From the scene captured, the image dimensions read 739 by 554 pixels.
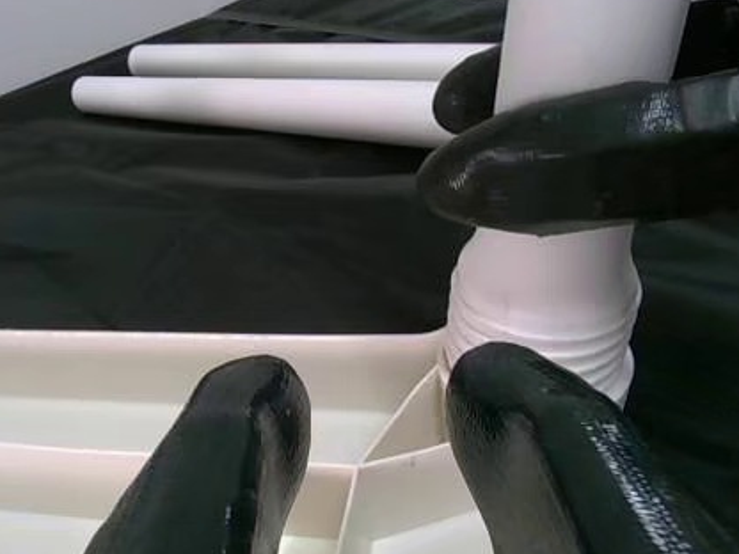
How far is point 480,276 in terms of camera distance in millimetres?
184

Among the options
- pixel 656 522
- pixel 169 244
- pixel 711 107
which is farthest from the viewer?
pixel 169 244

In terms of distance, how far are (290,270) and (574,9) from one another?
19.4 centimetres

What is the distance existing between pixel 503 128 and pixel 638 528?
0.452ft

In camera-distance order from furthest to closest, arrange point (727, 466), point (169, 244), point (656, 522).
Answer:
point (169, 244), point (727, 466), point (656, 522)

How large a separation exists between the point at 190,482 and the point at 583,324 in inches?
5.32

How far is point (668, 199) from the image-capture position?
0.449 feet

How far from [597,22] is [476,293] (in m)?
0.069

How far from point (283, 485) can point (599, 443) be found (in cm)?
3.4

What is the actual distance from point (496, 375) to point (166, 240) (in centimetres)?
29.7

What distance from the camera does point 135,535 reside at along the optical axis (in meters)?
0.060

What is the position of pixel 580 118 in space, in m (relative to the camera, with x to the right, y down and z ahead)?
(0.037, -0.028, 0.136)

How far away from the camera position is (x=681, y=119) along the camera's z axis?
0.133 m

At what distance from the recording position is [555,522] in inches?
2.54

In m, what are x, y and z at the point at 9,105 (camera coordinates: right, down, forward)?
(-0.298, -0.142, 0.593)

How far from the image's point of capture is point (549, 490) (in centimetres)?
6.6

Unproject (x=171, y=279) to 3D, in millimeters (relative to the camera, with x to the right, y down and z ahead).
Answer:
(-90, 1, 326)

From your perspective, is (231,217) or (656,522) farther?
(231,217)

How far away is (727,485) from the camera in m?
0.210

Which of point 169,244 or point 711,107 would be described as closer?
point 711,107

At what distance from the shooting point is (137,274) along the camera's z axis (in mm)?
334

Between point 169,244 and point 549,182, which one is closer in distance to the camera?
point 549,182

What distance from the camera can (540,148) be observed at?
153 millimetres
